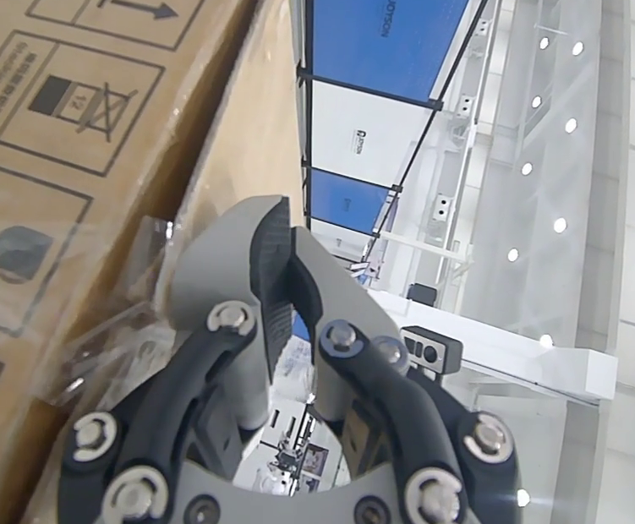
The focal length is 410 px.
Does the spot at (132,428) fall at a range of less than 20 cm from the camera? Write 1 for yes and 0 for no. 1
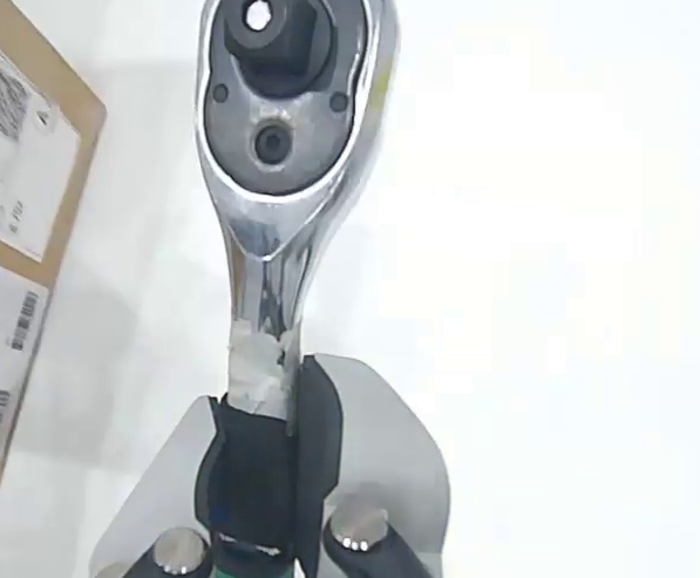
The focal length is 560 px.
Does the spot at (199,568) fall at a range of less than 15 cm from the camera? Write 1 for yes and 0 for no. 1
